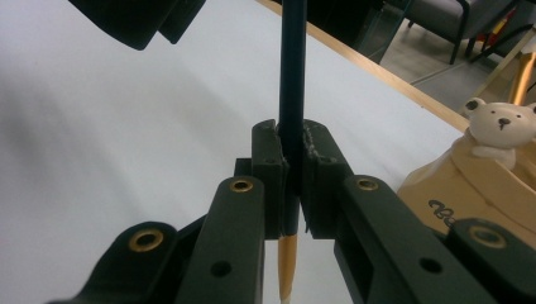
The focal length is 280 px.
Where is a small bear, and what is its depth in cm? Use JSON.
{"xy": [501, 122], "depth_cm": 14.1}
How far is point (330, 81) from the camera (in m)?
0.34
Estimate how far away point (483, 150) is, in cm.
15.1
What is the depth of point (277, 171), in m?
0.08
